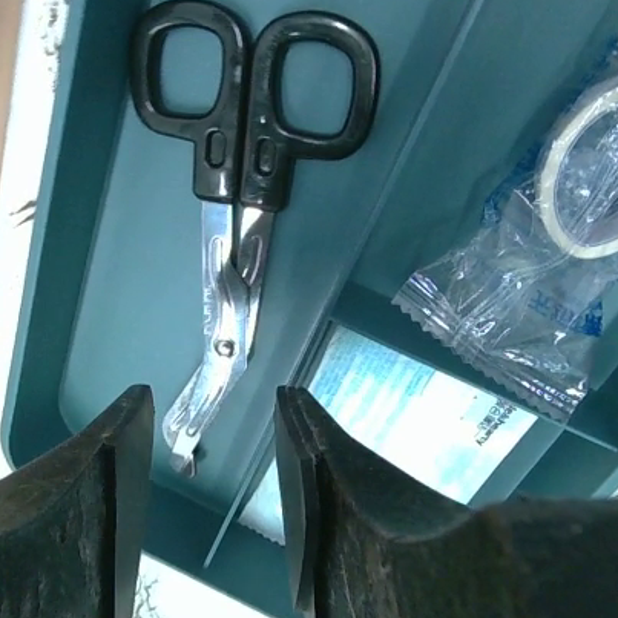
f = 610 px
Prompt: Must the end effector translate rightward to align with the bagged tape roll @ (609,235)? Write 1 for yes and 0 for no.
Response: 1

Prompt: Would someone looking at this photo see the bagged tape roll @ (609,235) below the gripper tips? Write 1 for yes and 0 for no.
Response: 0

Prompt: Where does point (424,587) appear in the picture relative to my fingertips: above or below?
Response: below

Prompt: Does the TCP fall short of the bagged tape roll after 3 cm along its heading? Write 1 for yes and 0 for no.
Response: 0

